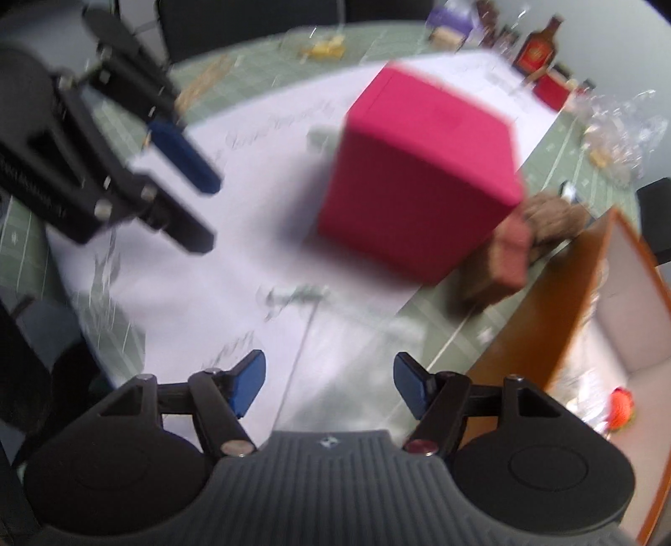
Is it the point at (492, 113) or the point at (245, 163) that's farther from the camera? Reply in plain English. Of the point at (492, 113) and the point at (245, 163), the more remote from the camera is the point at (245, 163).
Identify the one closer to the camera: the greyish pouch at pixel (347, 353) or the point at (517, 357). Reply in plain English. Between the greyish pouch at pixel (347, 353) and the point at (517, 357), the one more in the foreground is the point at (517, 357).
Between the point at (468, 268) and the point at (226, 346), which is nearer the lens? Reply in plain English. Between the point at (226, 346) and the point at (468, 268), the lens is nearest to the point at (226, 346).
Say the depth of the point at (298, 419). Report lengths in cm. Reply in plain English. From the viewpoint of this photo, the point at (298, 419) is 19.4 cm away.
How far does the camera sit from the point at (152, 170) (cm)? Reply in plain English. The camera is separated from the point at (152, 170) by 26.3 cm.
